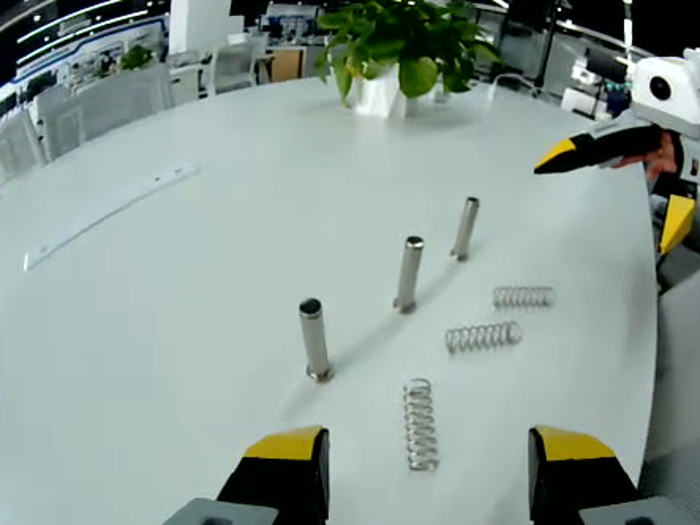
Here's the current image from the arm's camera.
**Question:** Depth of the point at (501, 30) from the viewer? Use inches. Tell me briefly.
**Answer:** It's roughly 173.3 inches from the lens.

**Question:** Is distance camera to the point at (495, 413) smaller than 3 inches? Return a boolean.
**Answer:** false

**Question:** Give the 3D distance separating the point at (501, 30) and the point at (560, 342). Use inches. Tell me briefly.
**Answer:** Roughly 249.1 inches.

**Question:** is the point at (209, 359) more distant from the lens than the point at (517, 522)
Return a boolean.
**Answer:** true

